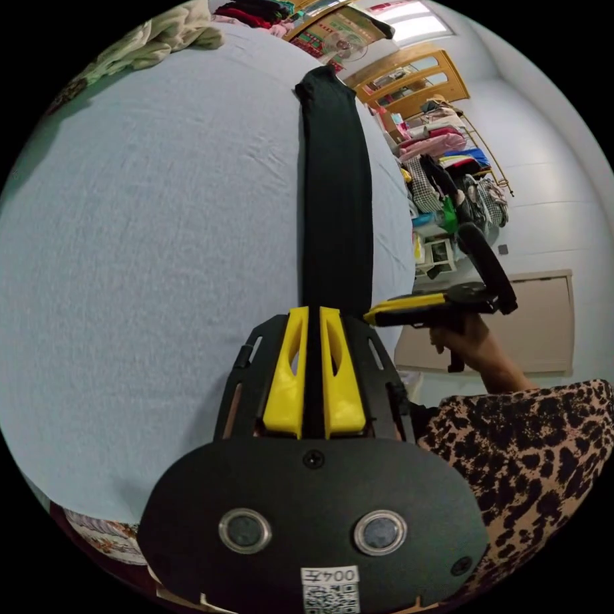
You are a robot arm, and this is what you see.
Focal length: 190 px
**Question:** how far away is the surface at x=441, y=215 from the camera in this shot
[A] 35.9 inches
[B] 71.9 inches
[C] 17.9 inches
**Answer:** B

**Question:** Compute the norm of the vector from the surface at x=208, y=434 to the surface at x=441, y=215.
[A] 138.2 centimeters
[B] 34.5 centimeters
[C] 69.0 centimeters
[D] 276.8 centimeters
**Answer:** D

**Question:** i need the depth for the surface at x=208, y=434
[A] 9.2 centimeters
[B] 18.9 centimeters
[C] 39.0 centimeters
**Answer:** B

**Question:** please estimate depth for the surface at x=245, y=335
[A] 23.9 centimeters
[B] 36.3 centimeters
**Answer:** A

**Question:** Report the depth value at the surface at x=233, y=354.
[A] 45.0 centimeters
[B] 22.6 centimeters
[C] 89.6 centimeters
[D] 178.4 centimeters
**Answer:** B

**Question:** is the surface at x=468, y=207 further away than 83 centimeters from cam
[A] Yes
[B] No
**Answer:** A

